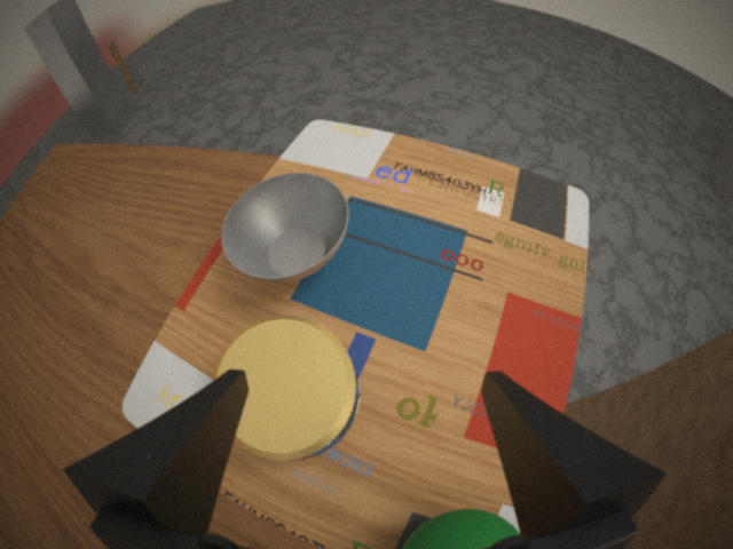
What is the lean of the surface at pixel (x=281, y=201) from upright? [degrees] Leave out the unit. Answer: 30
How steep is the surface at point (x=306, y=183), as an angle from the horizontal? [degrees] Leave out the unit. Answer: 69
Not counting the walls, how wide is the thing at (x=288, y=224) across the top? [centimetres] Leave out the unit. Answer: 8.8
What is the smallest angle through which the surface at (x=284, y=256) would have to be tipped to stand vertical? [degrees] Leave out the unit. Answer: 90
